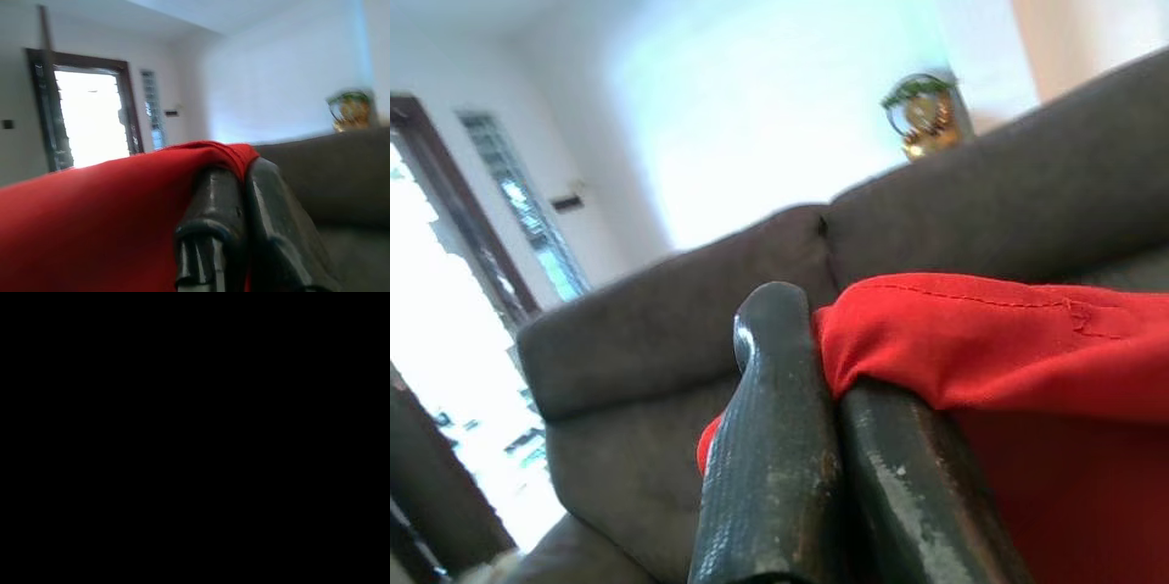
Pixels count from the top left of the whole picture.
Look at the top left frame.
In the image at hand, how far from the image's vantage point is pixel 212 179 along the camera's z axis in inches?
2.70

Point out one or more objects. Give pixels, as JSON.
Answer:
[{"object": "bright window", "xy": [91, 115]}, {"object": "red fabric", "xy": [91, 231]}]

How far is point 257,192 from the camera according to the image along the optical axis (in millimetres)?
64

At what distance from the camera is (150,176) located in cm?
7.6

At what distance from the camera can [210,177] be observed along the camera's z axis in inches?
2.73

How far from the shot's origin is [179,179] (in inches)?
3.01

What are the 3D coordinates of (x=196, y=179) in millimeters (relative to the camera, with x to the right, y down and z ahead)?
(1, 11, 74)

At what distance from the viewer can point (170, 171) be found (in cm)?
7.6

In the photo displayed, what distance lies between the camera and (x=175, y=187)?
3.02 inches

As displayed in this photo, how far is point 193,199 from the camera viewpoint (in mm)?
64
